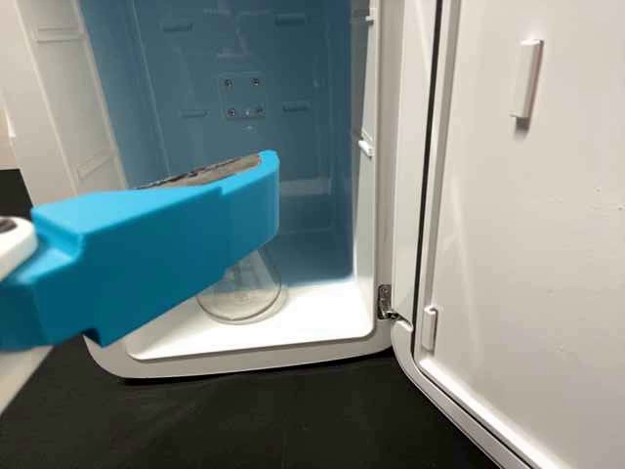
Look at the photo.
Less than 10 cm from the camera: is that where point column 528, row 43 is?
No
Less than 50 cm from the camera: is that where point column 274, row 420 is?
Yes
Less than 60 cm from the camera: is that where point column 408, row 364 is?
Yes
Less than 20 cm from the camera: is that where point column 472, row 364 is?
No
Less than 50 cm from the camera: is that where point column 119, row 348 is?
Yes
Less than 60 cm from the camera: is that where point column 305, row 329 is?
Yes
